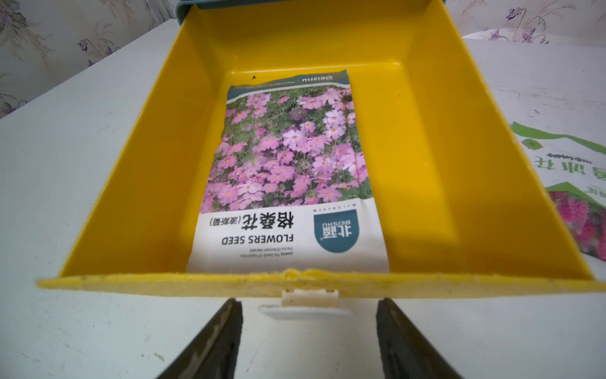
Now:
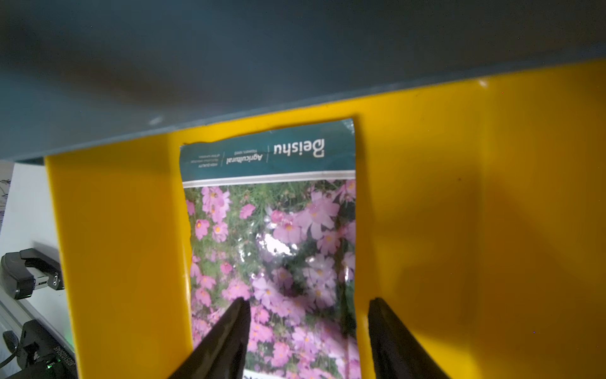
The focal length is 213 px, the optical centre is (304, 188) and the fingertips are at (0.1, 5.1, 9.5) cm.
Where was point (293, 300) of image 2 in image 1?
[315, 138]
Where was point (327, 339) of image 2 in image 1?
[341, 157]
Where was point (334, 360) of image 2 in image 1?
[347, 169]
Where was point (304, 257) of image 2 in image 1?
[324, 112]
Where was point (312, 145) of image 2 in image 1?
[325, 77]
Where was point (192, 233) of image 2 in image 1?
[227, 125]
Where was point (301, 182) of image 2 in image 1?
[321, 85]
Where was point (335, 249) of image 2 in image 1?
[343, 109]
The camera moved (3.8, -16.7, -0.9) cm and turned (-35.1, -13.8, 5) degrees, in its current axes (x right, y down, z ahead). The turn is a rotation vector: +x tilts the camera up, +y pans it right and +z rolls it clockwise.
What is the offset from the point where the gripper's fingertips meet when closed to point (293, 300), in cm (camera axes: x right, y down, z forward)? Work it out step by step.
Match in image 1: (315, 138)
Lens distortion: small
Corrected for the turn = (315, 138) rotated by (35.1, 13.8, -5) degrees = (374, -66)
Parallax in y = -66 - 300 = -366 px
Pixels from centre = -66 - 188 = -254 px
Depth = (focal length * move down - pixels from centre * move ahead) / parallax = (213 * (-16.7) - (-254) * (-0.9)) / (-366) = (-3557.1 - 228.6) / (-366) = -3785.7 / (-366) = 10.3 cm
Right of the camera ~ -0.5 cm
Down from the camera ~ 5.1 cm
Offset = (right, down, depth) - fingertips = (-0.5, 5.1, 10.3) - (0.1, 5.1, 9.5) = (-0.6, 0.0, 0.8) cm
Between the fingers? maybe
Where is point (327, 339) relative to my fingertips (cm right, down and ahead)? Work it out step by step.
Match in image 1: (341, 157)
Lens distortion: small
Corrected for the turn = (341, 157) rotated by (35.1, 13.8, -5) degrees = (414, -35)
Parallax in y = -35 - 339 = -374 px
Pixels from centre = -35 - 188 = -223 px
Depth = (focal length * move down - pixels from centre * move ahead) / parallax = (213 * (-16.7) - (-223) * (-0.9)) / (-374) = (-3557.1 - 200.7) / (-374) = -3757.8 / (-374) = 10.0 cm
Right of the camera ~ 1.1 cm
Down from the camera ~ 6.6 cm
Offset = (right, down, depth) - fingertips = (1.1, 6.6, 10.0) - (0.1, 5.1, 9.5) = (1.0, 1.5, 0.5) cm
Between the fingers? maybe
